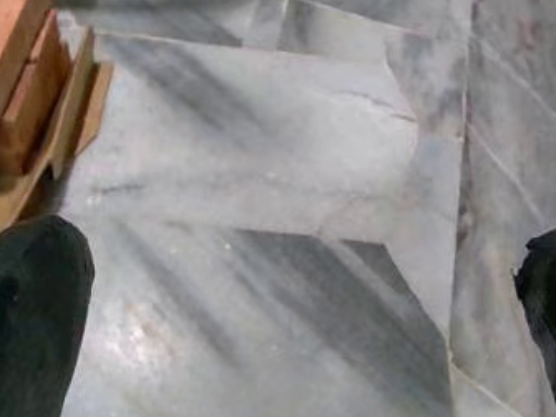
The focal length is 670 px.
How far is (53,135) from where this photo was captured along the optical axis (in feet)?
2.736

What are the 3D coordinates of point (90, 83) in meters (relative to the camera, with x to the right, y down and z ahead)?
(-0.266, -0.176, 0.950)

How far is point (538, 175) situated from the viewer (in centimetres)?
97.6

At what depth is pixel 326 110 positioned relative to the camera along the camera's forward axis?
986 millimetres

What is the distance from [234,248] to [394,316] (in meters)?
0.218

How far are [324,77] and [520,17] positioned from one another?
0.370 meters

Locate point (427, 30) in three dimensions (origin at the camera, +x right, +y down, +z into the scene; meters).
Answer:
(0.238, -0.284, 1.089)

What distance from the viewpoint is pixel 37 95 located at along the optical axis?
32.58 inches

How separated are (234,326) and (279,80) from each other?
38.6 centimetres

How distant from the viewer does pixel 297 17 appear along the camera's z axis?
107.2cm

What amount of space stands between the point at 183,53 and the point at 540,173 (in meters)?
0.549

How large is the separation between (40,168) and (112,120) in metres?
0.152

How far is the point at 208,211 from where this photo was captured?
886 mm

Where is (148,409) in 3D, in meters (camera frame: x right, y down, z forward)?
(-0.147, 0.228, 0.756)

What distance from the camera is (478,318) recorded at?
0.862 m

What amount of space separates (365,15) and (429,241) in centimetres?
40.4

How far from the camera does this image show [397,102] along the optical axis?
101.0 cm

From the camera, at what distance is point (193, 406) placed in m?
0.763
